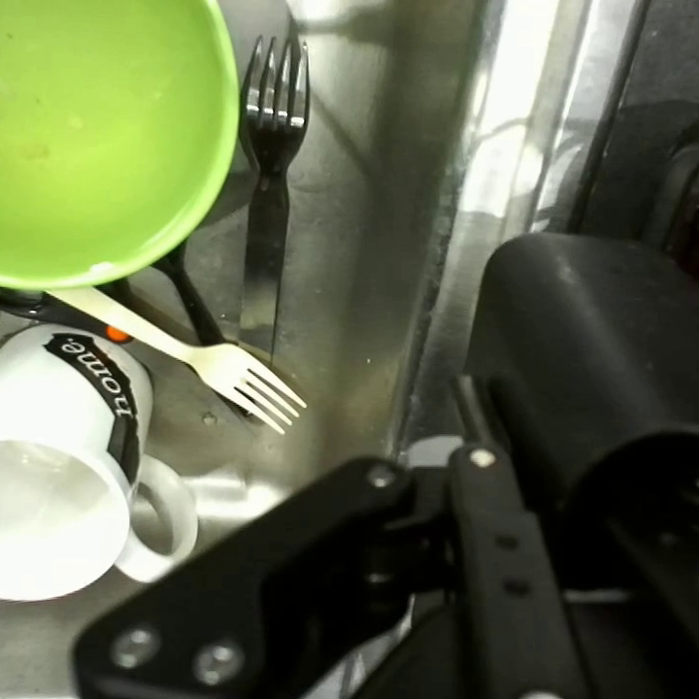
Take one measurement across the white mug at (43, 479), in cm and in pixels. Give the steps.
Physical size: about 12.8 cm
Edge pixels: (19, 333), (63, 594)
Apparent size = sqrt((63 - 19)^2 + (594 - 333)^2) = 265 px
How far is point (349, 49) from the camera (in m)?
0.311
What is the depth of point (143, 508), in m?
0.376
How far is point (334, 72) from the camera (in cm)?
31.8
